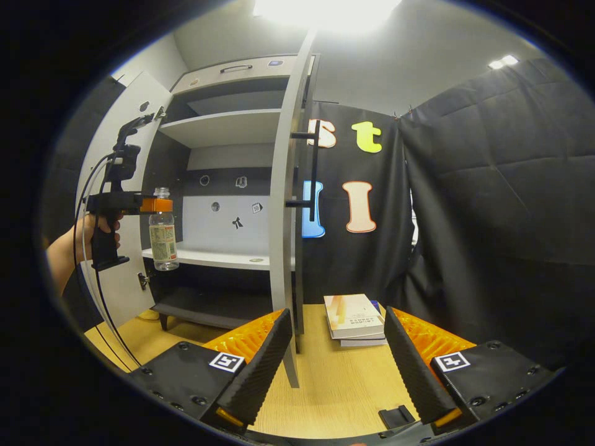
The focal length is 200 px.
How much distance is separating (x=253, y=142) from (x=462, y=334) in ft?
4.343

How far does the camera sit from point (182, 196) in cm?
72.5

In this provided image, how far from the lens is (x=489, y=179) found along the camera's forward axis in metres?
0.481

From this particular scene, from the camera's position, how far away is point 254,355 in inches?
3.29

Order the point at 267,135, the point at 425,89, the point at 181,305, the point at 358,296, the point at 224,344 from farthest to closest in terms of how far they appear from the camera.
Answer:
1. the point at 425,89
2. the point at 358,296
3. the point at 267,135
4. the point at 181,305
5. the point at 224,344

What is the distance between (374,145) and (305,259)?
86.1 centimetres

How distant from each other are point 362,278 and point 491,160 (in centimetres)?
93.8

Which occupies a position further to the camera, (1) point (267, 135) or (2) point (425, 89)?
(2) point (425, 89)

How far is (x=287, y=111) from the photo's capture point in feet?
0.669

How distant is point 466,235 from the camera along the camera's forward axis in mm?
616

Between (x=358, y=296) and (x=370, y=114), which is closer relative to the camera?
(x=358, y=296)

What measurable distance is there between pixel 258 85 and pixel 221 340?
0.762m

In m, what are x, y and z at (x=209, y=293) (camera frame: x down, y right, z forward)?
(0.287, -0.343, 0.645)

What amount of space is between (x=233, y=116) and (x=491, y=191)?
972 millimetres

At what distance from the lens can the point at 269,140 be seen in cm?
70.5

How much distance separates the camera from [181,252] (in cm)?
55.0

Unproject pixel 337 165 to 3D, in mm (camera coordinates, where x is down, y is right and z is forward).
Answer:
(-351, 202, 993)

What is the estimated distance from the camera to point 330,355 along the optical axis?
1.672ft

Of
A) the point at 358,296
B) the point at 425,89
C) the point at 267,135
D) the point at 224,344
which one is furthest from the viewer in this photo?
the point at 425,89

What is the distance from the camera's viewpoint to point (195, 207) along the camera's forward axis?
28.72 inches

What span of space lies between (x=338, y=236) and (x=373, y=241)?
0.691ft

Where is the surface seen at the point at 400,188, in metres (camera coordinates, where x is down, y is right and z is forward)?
(-0.236, 0.581, 1.009)
